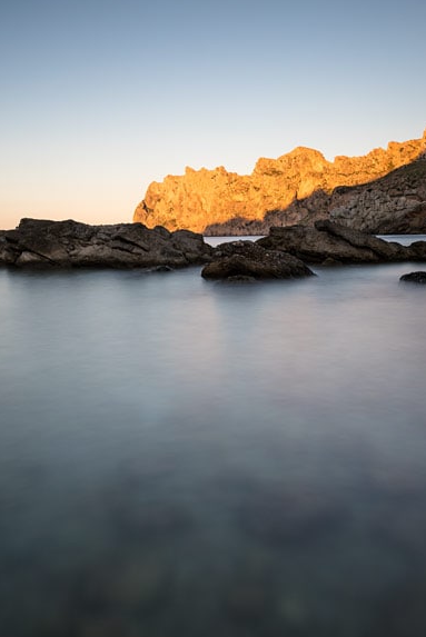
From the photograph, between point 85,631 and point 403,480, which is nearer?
point 85,631

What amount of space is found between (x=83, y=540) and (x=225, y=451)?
4.88 ft

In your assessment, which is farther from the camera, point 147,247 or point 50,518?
point 147,247

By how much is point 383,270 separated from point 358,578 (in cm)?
2280

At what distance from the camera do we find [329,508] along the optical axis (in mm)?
2937

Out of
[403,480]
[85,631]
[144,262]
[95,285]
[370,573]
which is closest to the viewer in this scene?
[85,631]

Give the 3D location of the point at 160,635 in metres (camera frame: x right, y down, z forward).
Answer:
(-0.21, 1.30, 1.96)

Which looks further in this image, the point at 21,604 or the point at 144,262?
the point at 144,262

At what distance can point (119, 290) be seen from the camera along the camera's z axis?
17519mm

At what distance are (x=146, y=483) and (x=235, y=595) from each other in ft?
4.26

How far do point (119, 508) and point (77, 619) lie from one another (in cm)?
95

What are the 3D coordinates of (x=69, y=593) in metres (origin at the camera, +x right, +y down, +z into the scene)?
(-0.66, 1.26, 2.21)

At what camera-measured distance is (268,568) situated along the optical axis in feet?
7.77

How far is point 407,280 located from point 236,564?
58.3ft

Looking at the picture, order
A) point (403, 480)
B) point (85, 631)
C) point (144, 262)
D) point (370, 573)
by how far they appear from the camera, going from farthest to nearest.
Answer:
point (144, 262) > point (403, 480) > point (370, 573) > point (85, 631)

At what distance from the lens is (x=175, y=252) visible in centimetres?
2809

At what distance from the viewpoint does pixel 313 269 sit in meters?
25.4

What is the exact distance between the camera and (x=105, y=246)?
27.1m

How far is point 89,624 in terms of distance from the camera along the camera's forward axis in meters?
2.02

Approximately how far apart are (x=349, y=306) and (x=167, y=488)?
35.5 ft

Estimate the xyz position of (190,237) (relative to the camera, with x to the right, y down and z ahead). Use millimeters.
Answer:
(-1426, -5204, 30910)

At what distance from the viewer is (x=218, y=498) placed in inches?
122

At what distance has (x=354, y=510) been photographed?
290 centimetres
